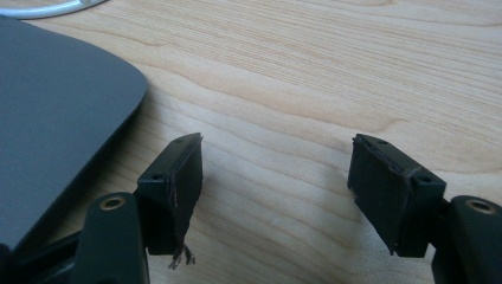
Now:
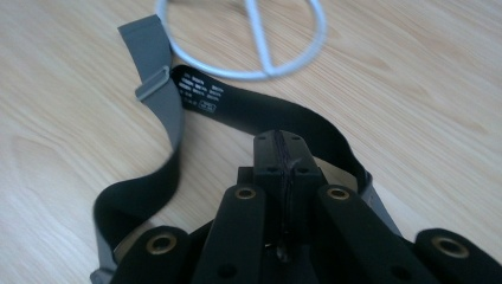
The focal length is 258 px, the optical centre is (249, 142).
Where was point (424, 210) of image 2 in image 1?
[298, 79]
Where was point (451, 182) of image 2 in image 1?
[326, 46]
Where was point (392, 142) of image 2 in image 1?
[249, 27]
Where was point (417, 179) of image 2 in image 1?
[284, 52]
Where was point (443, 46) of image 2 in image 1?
out of view
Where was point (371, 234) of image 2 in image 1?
on the gripper
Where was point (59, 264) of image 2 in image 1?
out of view
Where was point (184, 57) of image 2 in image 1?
out of view
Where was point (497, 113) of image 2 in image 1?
out of view
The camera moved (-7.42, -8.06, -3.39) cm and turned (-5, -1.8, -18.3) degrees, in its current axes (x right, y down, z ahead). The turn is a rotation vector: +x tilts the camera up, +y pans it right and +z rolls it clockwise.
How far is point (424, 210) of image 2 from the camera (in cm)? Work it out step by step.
Same point in image 1: (298, 79)
Lens distortion: small
Without the rotation = (298, 79) rotated by (5, 1.8, 18.3) degrees = (329, 75)
Parallax in y = 75 - 210 = -135 px
Pixels from centre = 75 - 142 = -67 px
Depth = (focal length * move down - pixels from centre * move ahead) / parallax = (258 * (-8.06) - (-67) * (-3.39)) / (-135) = (-2079.48 - 227.13) / (-135) = -2306.61 / (-135) = 17.1 cm
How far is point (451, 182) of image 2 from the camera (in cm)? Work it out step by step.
Same point in image 1: (326, 46)
Lens distortion: small
Without the rotation = (326, 46) rotated by (5, 1.8, 18.3) degrees = (369, 51)
Parallax in y = 51 - 182 = -131 px
Pixels from centre = 51 - 142 = -91 px
Depth = (focal length * move down - pixels from centre * move ahead) / parallax = (258 * (-8.06) - (-91) * (-3.39)) / (-131) = (-2079.48 - 308.49) / (-131) = -2387.97 / (-131) = 18.2 cm
